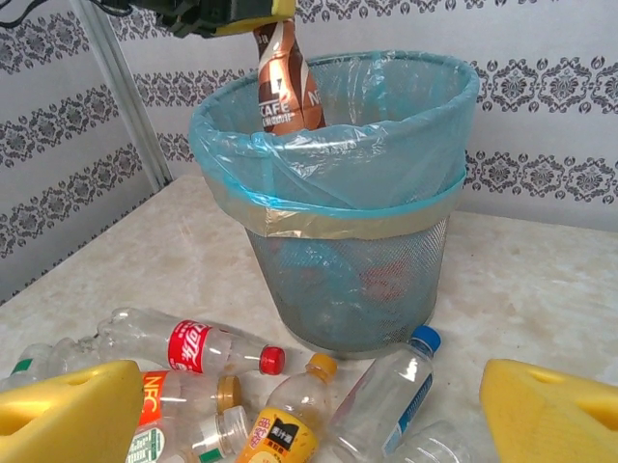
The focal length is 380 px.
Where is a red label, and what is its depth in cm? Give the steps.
Position in the image: (187, 340)
Endpoints: (183, 369), (192, 321)
Apparent span = sqrt((192 - 183)^2 + (369 - 321)^2) = 49 px
Physical span: about 5.4 cm
Distance = focal length * physical span / apparent span = 380 * 5.4 / 49 = 41.9 cm
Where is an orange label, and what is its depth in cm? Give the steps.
Position in the image: (280, 438)
Endpoints: (249, 435), (314, 435)
Apparent span = 314 - 249 = 65 px
Physical span: about 5.7 cm
Distance = focal length * physical span / apparent span = 380 * 5.7 / 65 = 33.3 cm
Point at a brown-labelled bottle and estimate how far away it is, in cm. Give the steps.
Position in the image: (288, 95)
Endpoints: (258, 83), (310, 72)
Apparent span = sqrt((310 - 258)^2 + (83 - 72)^2) = 53 px
Physical span: about 4.9 cm
Distance = focal length * physical span / apparent span = 380 * 4.9 / 53 = 35.1 cm
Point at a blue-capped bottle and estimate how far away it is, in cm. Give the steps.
Position in the image: (372, 419)
Endpoints: (361, 377), (415, 413)
Apparent span = sqrt((415 - 361)^2 + (413 - 377)^2) = 65 px
Physical span: about 5.9 cm
Distance = focal length * physical span / apparent span = 380 * 5.9 / 65 = 34.5 cm
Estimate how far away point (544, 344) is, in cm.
42.3
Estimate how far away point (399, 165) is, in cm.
26.5
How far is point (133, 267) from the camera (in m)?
0.656
